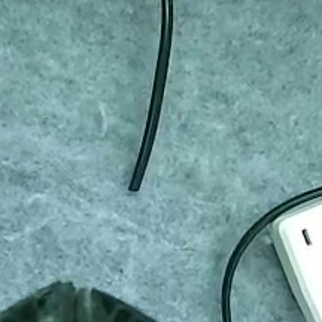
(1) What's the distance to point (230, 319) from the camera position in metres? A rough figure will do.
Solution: roughly 0.27 m
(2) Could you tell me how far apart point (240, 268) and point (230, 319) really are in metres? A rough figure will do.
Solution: roughly 0.02 m
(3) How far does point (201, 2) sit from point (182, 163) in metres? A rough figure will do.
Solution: roughly 0.07 m
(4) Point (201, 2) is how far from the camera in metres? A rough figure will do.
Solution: roughly 0.28 m
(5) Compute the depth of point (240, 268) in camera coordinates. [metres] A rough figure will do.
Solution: roughly 0.28 m
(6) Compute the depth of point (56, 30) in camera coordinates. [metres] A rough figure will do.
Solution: roughly 0.27 m
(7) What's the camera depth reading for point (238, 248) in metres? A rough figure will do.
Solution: roughly 0.27 m
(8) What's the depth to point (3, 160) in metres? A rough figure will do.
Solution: roughly 0.27 m
